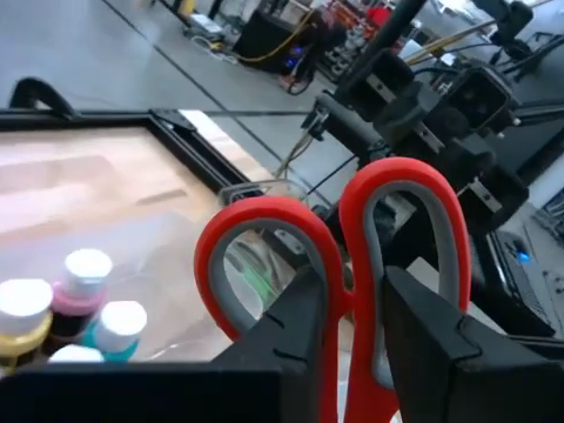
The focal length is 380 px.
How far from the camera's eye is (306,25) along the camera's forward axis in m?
4.858

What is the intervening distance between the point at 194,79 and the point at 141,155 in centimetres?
299.0

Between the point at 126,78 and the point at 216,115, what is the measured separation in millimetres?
665

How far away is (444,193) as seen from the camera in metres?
0.095

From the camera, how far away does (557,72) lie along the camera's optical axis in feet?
2.339

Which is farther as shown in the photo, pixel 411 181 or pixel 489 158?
pixel 489 158

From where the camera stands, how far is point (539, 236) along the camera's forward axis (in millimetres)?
4744

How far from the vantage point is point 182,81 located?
3179mm

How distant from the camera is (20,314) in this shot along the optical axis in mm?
221

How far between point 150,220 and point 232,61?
164.36 inches

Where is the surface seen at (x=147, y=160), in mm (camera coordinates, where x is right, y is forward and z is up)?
(-195, 578, 75)

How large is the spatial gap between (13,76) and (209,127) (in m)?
1.828

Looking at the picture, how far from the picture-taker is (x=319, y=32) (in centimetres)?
493.8

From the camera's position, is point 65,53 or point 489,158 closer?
point 489,158

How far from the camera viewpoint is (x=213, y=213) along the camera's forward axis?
0.564 metres

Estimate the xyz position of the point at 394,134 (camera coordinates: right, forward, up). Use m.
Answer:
(0.098, 0.323, 0.067)

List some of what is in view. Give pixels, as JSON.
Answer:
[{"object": "scissors", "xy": [334, 254]}]

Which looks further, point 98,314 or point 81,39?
point 81,39
